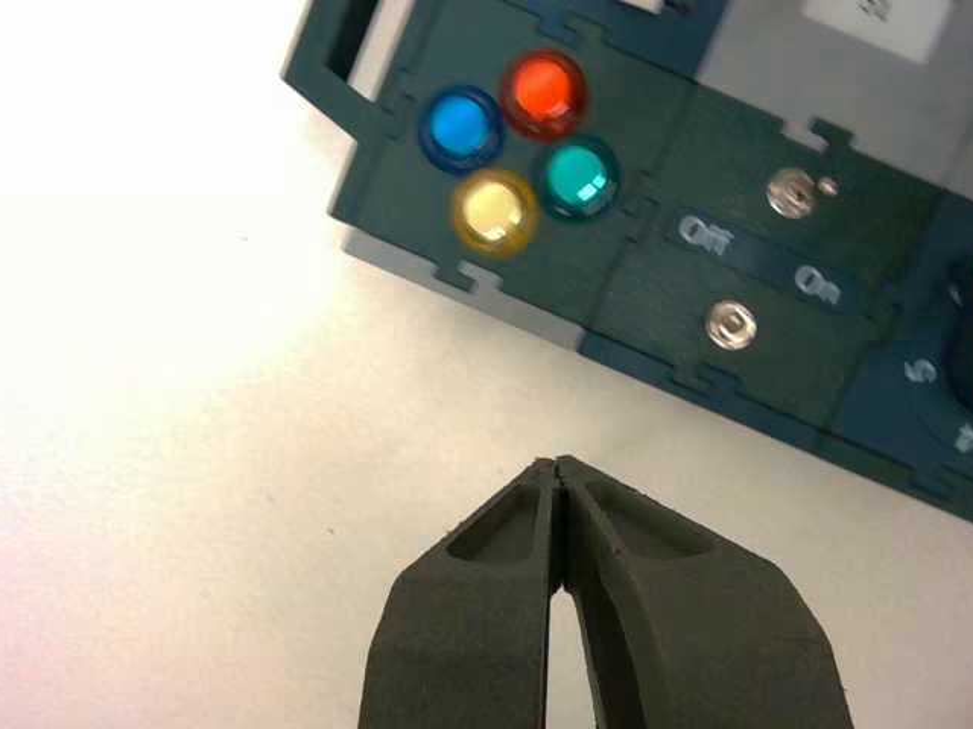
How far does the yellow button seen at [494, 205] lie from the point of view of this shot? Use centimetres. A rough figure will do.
25
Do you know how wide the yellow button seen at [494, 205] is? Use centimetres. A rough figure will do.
3
